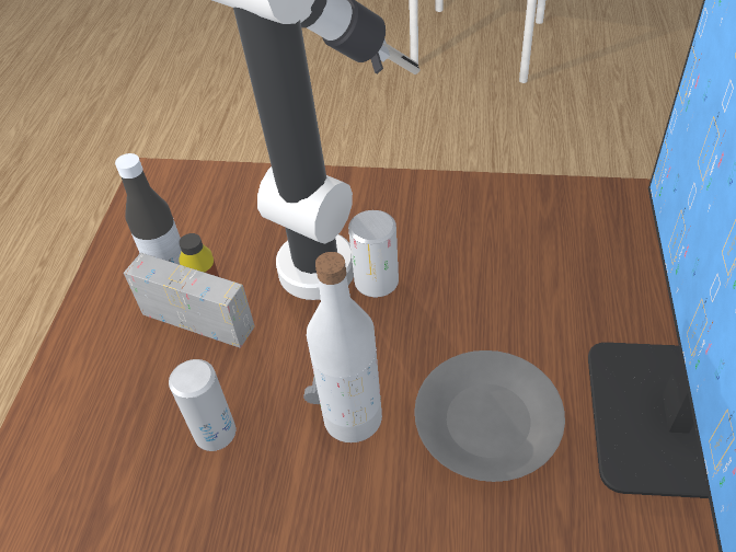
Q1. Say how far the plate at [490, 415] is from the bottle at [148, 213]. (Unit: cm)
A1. about 52.9 centimeters

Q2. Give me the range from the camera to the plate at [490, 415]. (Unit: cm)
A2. about 97.8 centimeters

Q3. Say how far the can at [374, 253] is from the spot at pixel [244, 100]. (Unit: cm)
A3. about 166.5 centimeters

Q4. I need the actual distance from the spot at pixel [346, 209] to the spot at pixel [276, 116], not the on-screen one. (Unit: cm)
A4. about 20.4 centimeters

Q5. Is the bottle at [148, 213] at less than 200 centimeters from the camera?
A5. yes

